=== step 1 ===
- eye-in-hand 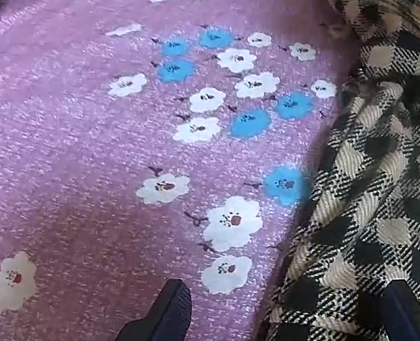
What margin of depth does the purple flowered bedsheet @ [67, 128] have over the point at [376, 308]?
72 mm behind.
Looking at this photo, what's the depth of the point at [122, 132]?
It's roughly 183 mm from the lens.
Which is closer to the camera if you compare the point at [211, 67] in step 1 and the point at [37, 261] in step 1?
The point at [37, 261] in step 1, I think.
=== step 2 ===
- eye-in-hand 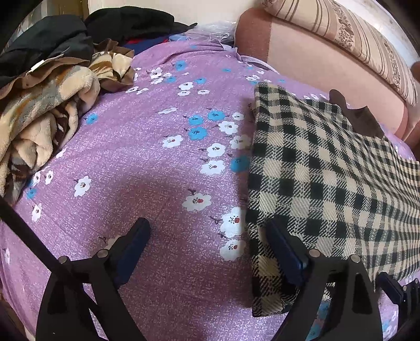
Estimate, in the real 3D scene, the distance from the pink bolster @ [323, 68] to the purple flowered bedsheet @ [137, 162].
Just about 532 mm.
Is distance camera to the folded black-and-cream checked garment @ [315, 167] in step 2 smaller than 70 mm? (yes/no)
No.
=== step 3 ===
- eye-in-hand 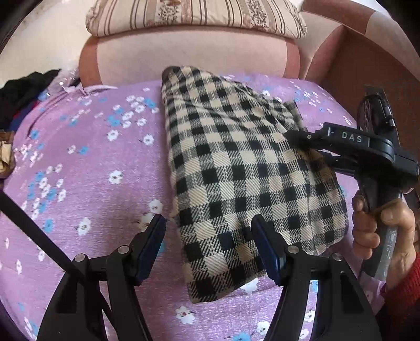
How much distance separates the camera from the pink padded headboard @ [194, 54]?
Close to 378 mm.
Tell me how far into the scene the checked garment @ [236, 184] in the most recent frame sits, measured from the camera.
137 mm or so.
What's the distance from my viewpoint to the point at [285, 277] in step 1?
Its depth is about 141 mm.
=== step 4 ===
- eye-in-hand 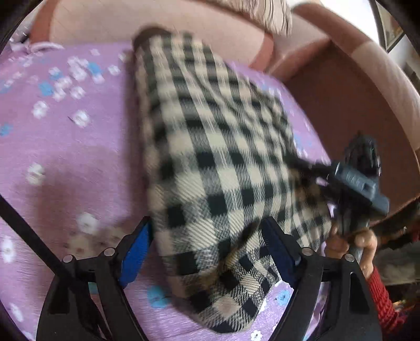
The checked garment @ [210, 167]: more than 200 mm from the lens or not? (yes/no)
No.
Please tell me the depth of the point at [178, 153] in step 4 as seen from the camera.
Maybe 100 mm.
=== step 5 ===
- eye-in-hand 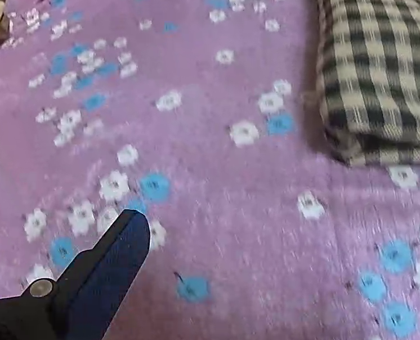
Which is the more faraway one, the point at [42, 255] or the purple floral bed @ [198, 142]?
The purple floral bed @ [198, 142] lies farther out.
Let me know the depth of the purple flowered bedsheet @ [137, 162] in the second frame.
It's 150 mm away.
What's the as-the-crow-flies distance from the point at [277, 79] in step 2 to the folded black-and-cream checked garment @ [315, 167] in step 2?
They're about 301 mm apart.
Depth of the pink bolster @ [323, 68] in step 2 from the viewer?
That's 306 mm.
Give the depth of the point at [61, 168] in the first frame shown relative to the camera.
169 mm.
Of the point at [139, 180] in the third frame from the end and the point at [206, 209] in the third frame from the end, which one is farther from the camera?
That would be the point at [139, 180] in the third frame from the end.
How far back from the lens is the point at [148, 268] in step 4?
It's roughly 109 mm from the lens.
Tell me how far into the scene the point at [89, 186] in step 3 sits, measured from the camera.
It's about 192 mm away.
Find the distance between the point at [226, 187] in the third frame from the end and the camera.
Roughly 135 mm from the viewpoint.
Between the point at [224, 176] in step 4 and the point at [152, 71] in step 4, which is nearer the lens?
The point at [224, 176] in step 4 sits closer.
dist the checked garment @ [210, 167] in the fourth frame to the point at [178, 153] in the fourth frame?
roughly 22 mm
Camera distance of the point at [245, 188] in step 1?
Approximately 165 mm.
